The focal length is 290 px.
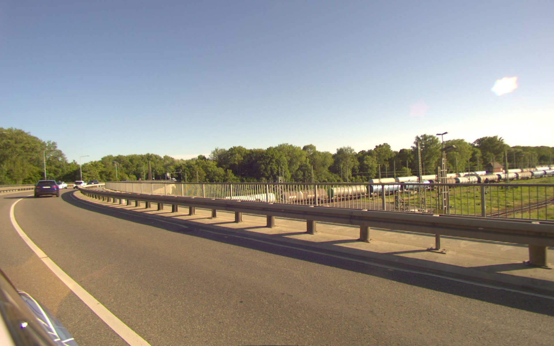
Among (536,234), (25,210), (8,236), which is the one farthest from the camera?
(25,210)

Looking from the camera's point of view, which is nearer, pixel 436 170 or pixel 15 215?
pixel 15 215

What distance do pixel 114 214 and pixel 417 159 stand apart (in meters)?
57.8

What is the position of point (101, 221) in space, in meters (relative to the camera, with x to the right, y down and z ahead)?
(-6.20, 1.73, 10.42)

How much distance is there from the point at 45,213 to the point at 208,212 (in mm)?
8810

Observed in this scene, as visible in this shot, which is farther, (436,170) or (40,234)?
(436,170)

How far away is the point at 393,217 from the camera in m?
5.29

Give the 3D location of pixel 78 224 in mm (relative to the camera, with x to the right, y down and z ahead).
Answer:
(-6450, 1707, 9579)

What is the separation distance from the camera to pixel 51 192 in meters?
25.1

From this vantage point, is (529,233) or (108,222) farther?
(108,222)

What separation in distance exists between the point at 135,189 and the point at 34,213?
9.62m

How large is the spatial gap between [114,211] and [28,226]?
4228 millimetres

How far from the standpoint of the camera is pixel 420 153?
188 ft

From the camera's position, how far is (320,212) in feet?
20.8

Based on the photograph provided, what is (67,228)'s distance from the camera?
873 centimetres

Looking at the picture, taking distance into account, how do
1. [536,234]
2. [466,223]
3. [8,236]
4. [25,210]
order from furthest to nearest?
[25,210]
[8,236]
[466,223]
[536,234]

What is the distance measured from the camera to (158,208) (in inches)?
481

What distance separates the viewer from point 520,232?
4137mm

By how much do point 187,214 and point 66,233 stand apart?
3.54 m

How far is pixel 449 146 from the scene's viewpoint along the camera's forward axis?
15.9 meters

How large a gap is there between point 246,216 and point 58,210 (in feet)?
38.4

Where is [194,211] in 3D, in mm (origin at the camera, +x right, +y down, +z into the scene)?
(-2836, 1374, 10366)

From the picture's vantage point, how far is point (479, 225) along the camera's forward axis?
446 centimetres
